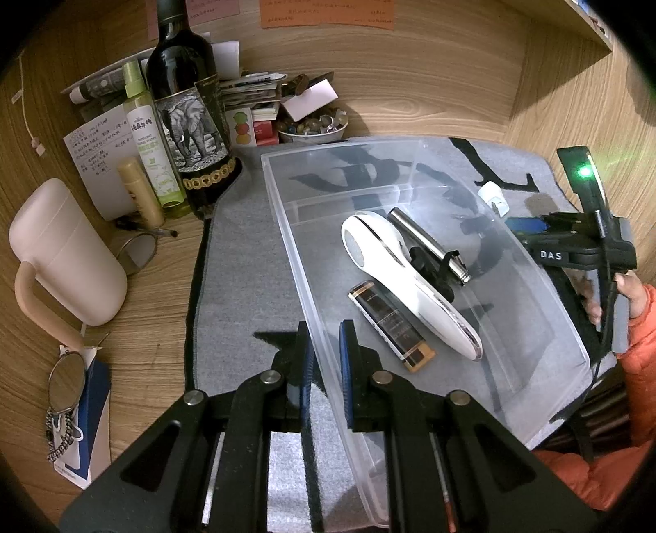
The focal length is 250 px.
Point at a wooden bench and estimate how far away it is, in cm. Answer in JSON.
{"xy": [143, 328], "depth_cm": 19.1}
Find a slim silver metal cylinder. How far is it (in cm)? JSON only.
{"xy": [427, 244], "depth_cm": 21.9}
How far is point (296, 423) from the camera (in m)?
0.063
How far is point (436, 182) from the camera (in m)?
0.220
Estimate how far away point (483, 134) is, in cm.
43.9
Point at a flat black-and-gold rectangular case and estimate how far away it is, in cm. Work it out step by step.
Pixel: (392, 326)
Edges: (379, 334), (403, 314)
Apparent size = sqrt((403 - 379)^2 + (334 - 314)^2) = 31 px
True size ≈ 2.3 cm
Depth = focal length * true size / apparent size = 250 * 2.3 / 31 = 18.5 cm
